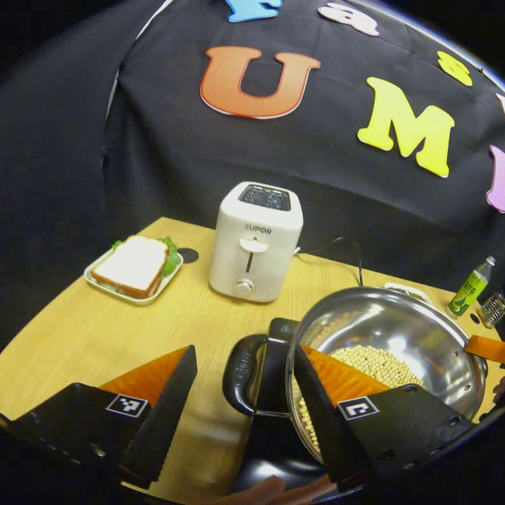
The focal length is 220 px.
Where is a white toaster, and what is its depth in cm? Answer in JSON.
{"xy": [259, 212], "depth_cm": 30.6}
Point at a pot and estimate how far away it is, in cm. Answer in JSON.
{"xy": [375, 318], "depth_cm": 23.2}
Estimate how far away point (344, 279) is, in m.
0.509
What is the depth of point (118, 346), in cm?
22.4
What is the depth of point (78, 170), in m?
0.449
